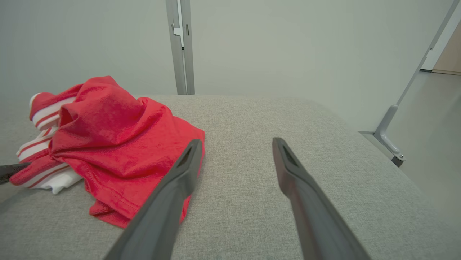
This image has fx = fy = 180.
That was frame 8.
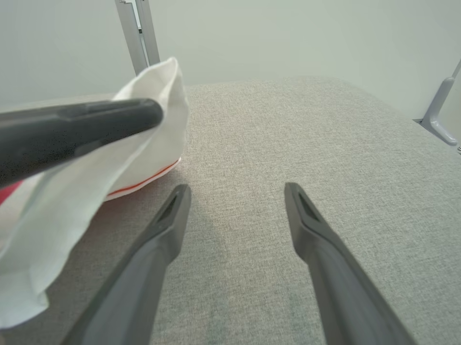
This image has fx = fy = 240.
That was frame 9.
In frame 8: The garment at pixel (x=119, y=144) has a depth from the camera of 223 millimeters.
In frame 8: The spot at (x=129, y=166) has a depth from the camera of 208 millimeters.
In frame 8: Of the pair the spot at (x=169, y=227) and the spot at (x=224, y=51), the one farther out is the spot at (x=224, y=51).
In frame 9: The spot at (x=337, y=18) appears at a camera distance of 643 millimeters.
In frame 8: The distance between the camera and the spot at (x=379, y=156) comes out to 308 millimeters.
